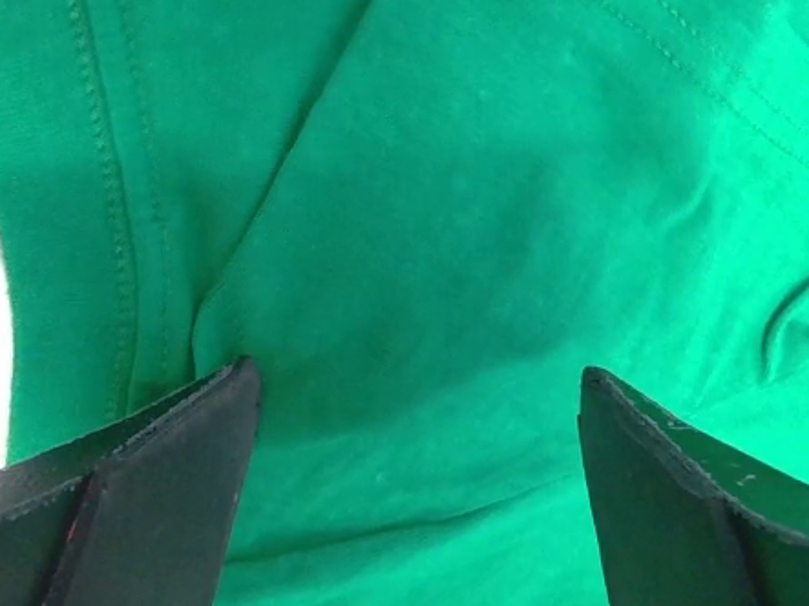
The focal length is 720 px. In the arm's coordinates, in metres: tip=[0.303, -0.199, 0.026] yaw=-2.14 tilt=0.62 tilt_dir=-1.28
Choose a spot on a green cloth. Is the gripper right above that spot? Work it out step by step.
Green cloth: at (433, 134)
Where the gripper would land: (391, 353)
Offset right in the picture: about 0.011 m
Offset up in the picture: about 0.048 m
Picture right, in the arm's axes = (cos(yaw), sin(yaw)) = (cos(-2.14), sin(-2.14)) = (-0.539, -0.842)
Picture up, in the arm's axes = (-sin(yaw), cos(yaw)) = (0.842, -0.539)
Move = offset right * picture right + offset up * picture up = 0.011 * (-0.539, -0.842) + 0.048 * (0.842, -0.539) = (0.034, -0.035) m
Target = tip + move = (0.303, -0.199) + (0.034, -0.035) = (0.337, -0.234) m
Distance to move = sqrt(0.034^2 + (-0.035)^2) = 0.049 m
Lined up (within 0.02 m)? 0.049 >= 0.02, so no
